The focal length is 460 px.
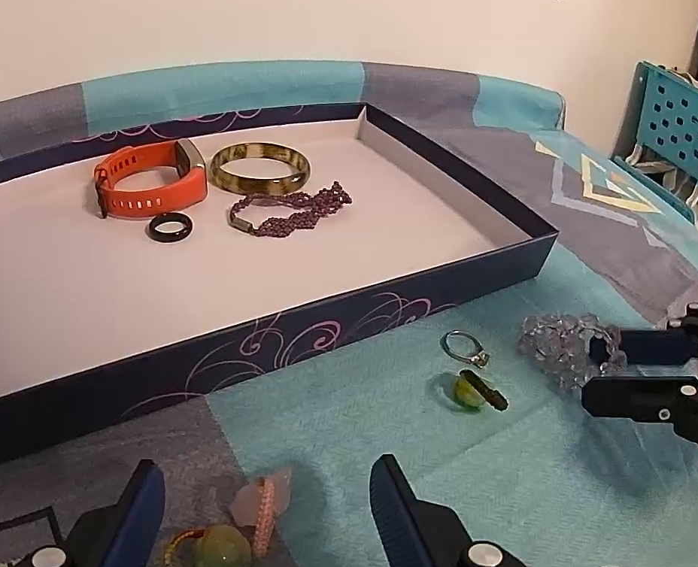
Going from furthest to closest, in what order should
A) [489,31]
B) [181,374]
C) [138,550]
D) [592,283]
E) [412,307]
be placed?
[489,31] → [592,283] → [412,307] → [181,374] → [138,550]

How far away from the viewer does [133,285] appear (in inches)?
7.36

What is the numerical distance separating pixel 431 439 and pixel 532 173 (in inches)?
12.00

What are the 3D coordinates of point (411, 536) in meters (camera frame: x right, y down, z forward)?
(0.014, 0.049, 0.080)

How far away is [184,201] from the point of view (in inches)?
9.09

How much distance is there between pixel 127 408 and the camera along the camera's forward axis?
0.132m

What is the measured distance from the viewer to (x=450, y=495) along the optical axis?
0.142 metres

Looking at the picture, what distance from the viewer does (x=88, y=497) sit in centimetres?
11.4

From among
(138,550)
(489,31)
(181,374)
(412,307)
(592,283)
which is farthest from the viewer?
(489,31)

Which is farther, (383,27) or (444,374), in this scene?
(383,27)

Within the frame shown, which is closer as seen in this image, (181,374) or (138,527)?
(138,527)

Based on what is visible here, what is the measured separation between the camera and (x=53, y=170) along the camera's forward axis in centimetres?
23.0

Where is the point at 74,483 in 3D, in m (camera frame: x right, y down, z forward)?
(-0.085, 0.061, 0.116)

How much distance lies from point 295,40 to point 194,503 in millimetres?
384

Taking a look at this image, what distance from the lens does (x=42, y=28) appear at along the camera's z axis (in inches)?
9.80

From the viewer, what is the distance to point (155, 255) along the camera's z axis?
8.04 inches

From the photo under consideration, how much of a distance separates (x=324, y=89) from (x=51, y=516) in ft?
1.293

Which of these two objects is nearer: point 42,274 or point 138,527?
point 138,527

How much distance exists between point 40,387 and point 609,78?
35.45 inches

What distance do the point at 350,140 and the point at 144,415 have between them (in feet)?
0.896

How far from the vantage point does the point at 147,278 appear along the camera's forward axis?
19.1 centimetres

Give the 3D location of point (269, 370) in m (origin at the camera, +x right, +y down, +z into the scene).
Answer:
(-0.029, 0.032, 0.165)

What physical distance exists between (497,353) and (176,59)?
32.1cm
